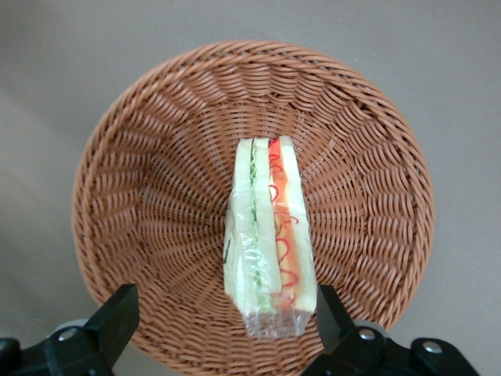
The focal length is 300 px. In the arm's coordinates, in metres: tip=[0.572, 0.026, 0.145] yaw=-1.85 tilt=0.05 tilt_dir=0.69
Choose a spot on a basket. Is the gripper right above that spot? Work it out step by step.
Basket: at (156, 179)
Going straight down, the gripper lands at: (235, 267)
Gap right in the picture ≈ -0.082 m
Gap up in the picture ≈ 0.047 m
Picture right, in the arm's axes = (cos(yaw), sin(yaw)) = (cos(-1.85), sin(-1.85)) = (-0.276, -0.961)
Picture up, in the arm's axes = (-sin(yaw), cos(yaw)) = (0.961, -0.276)
Move = gap right × picture right + gap up × picture up = -0.082 × (-0.276, -0.961) + 0.047 × (0.961, -0.276) = (0.068, 0.066) m
Goal = tip + move = (0.572, 0.026) + (0.068, 0.066) = (0.640, 0.092) m
Distance to move = √(0.068² + 0.066²) = 0.095 m
Lined up (within 0.02 m)? 0.095 ≥ 0.02, so no
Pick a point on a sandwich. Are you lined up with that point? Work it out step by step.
Sandwich: at (268, 235)
Going straight down, the gripper lands at: (235, 267)
Gap right in the picture ≈ 0.021 m
Gap up in the picture ≈ 0.017 m
Picture right, in the arm's axes = (cos(yaw), sin(yaw)) = (cos(-1.85), sin(-1.85)) = (-0.276, -0.961)
Picture up, in the arm's axes = (-sin(yaw), cos(yaw)) = (0.961, -0.276)
Move = gap right × picture right + gap up × picture up = 0.021 × (-0.276, -0.961) + 0.017 × (0.961, -0.276) = (0.011, -0.025) m
Goal = tip + move = (0.572, 0.026) + (0.011, -0.025) = (0.583, 0.001) m
Distance to move = √(0.011² + (-0.025)²) = 0.027 m
Lined up (within 0.02 m)? 0.027 ≥ 0.02, so no
